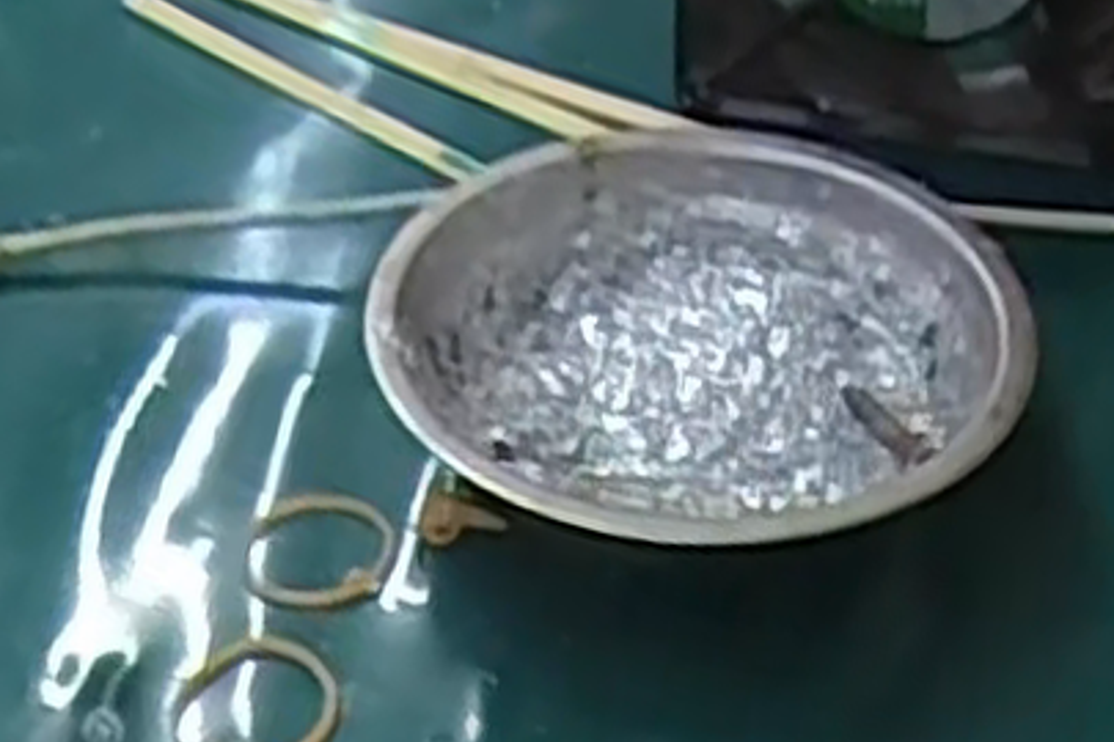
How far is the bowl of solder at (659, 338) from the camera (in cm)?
38.8
